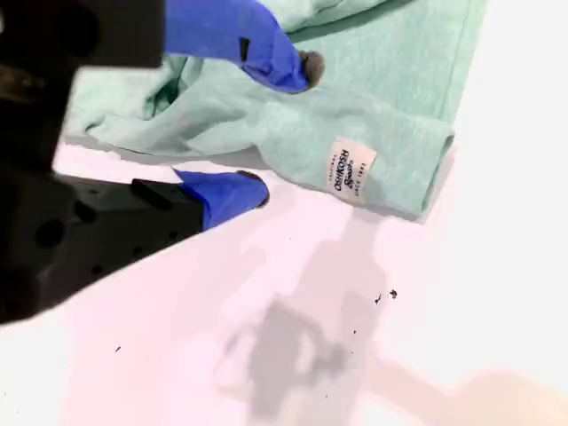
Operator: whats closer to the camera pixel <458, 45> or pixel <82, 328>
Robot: pixel <458, 45>
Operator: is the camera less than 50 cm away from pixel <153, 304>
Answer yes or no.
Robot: yes
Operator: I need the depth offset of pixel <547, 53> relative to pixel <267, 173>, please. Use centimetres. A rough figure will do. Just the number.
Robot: -6
